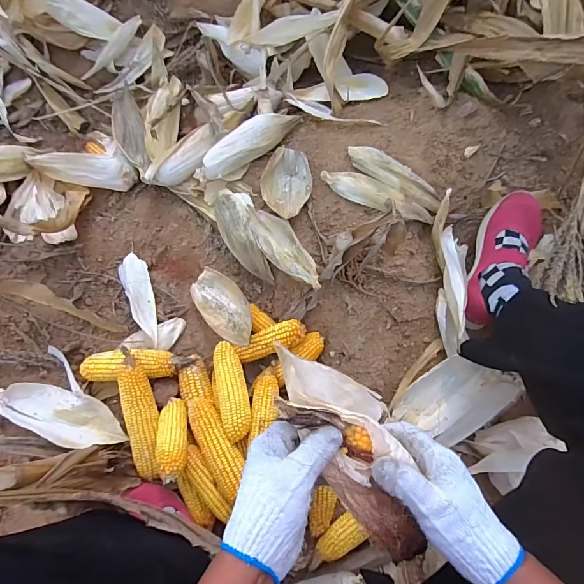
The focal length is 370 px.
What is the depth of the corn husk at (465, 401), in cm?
62.2
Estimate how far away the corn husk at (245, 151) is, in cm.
79.0
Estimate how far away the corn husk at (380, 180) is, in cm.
72.6
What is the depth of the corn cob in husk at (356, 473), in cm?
34.8
